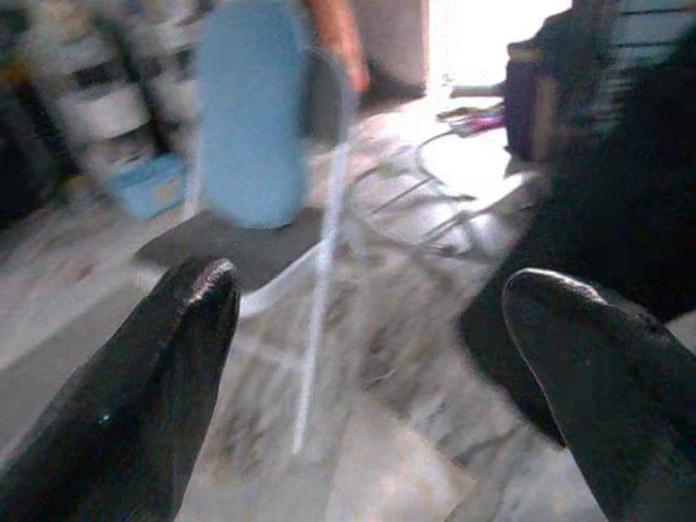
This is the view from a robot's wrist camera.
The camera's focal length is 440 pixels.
Locate the white-framed chair and estimate the distance from the camera (cm). [227, 245], 90.4 cm
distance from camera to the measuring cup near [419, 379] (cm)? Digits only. not in the image
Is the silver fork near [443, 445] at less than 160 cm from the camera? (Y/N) silver fork not visible
More than 50 cm between the camera and the light blue cloth? (Y/N) Y
